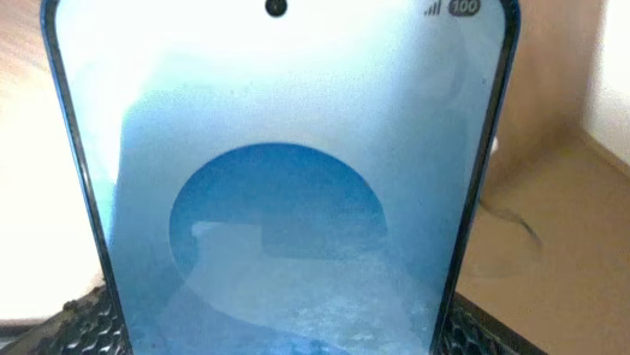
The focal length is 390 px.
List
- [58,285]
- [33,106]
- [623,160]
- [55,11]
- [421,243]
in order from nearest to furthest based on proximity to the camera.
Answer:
[55,11]
[421,243]
[33,106]
[58,285]
[623,160]

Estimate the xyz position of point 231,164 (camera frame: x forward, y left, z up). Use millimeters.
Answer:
(71, 15, 2)

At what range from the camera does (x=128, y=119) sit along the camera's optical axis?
6.6 cm

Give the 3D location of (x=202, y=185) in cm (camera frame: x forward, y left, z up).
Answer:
(7.2, 2.1, -0.2)

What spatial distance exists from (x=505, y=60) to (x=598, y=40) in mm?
649

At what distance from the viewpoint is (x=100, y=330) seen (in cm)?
7.8

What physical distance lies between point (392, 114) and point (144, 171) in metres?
0.046

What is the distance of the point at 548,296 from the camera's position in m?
0.795

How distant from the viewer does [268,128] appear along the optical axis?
0.223 ft

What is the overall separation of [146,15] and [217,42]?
12 millimetres

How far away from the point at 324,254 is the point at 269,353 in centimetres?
3.0

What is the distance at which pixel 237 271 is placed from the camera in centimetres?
8.1

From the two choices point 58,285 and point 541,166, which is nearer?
point 58,285

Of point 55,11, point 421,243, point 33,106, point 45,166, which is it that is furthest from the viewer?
point 45,166

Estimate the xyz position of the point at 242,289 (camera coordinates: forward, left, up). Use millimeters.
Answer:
(83, 16, -24)

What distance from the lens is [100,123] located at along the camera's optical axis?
0.218 feet

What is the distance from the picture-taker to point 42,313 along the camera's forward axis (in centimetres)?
43.0

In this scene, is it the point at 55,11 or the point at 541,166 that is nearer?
the point at 55,11

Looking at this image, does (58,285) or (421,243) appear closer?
(421,243)

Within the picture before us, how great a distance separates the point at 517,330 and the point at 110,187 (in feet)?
2.964

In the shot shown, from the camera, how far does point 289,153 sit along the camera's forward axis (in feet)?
0.230

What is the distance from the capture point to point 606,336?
2.418 ft

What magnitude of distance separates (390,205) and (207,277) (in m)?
0.041
